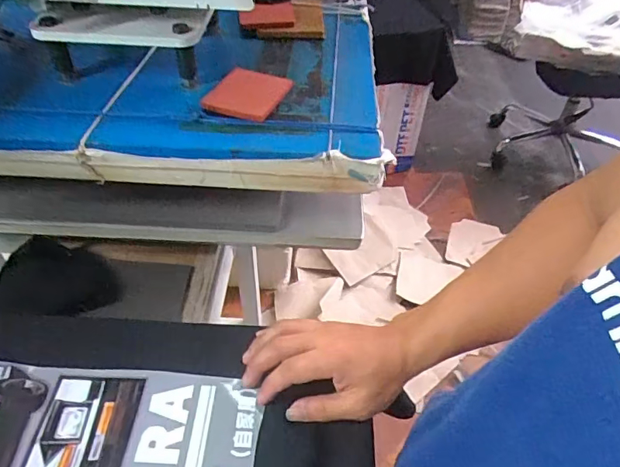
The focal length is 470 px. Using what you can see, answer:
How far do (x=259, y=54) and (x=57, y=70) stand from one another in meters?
0.254

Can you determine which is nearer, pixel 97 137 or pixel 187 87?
pixel 97 137

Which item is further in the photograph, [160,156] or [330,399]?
[160,156]

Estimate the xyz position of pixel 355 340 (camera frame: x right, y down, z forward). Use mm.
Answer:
(41, 96, 424)

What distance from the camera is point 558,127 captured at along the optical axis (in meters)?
2.270

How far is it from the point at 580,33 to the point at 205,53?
6.163ft

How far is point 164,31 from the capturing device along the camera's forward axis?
1.745ft

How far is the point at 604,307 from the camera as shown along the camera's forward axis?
0.642ft

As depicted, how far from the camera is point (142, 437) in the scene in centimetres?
40.1

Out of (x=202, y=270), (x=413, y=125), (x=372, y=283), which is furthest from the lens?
(x=413, y=125)

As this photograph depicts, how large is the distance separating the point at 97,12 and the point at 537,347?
0.537 meters

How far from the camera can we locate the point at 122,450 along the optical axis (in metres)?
0.394

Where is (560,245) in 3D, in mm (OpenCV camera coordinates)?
(207, 10, 391)

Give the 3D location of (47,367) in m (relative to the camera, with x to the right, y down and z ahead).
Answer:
(-0.245, 0.124, 0.442)

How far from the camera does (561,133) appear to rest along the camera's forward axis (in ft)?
7.457

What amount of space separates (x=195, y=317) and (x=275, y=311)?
1.080m

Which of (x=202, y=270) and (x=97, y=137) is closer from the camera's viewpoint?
(x=97, y=137)

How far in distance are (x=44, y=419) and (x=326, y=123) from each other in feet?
1.295

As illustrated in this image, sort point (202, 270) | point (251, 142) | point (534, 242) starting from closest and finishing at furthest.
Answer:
point (534, 242), point (251, 142), point (202, 270)

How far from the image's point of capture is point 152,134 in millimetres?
507

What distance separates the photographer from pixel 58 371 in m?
0.438

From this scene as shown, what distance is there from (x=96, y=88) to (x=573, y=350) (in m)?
0.544

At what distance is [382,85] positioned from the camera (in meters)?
1.786
